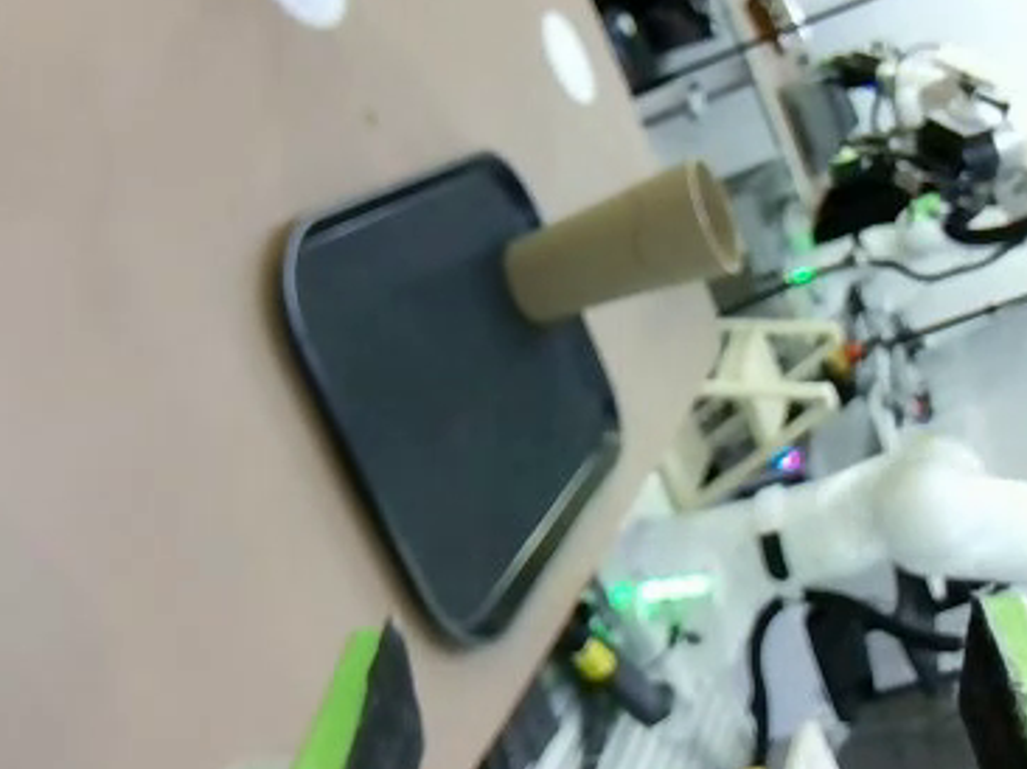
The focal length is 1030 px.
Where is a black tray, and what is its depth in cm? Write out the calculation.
Position in the image: (470, 413)
Edge pixels: (379, 197), (540, 571)
Apparent span = √((540 - 379)² + (571 - 197)²) = 407 px
Physical span ≈ 26.0 cm
Distance = focal length × physical span / apparent span = 1030 × 26.0 / 407 = 65.8 cm
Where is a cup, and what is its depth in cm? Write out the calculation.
Position in the image: (663, 231)
Edge pixels: (509, 280), (732, 211)
Apparent span = √((732 - 509)² + (280 - 211)²) = 233 px
Physical span ≈ 17.1 cm
Distance = focal length × physical span / apparent span = 1030 × 17.1 / 233 = 75.6 cm
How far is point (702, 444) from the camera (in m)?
2.488
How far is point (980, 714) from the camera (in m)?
0.111
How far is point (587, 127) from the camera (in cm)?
102.3
